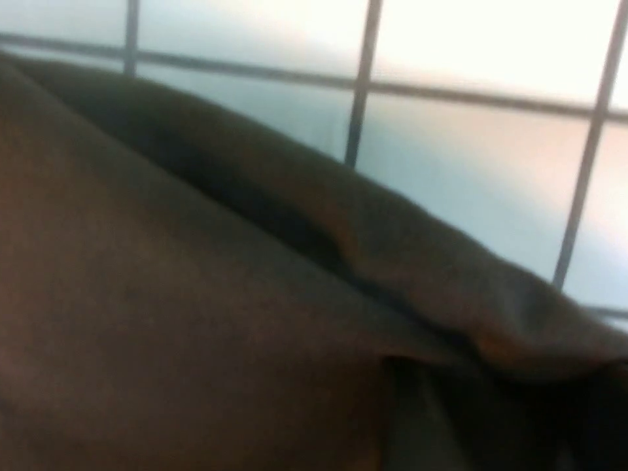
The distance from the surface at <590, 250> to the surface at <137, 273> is 94 mm.
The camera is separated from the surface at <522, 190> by 126 mm.
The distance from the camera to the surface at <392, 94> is 122 mm.
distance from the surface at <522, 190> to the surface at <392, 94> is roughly 34 mm
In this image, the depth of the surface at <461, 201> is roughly 127 mm.
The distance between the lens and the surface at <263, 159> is 117 mm.
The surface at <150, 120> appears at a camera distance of 118 mm.
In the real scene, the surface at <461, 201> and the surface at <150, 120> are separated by 66 mm, point to point.
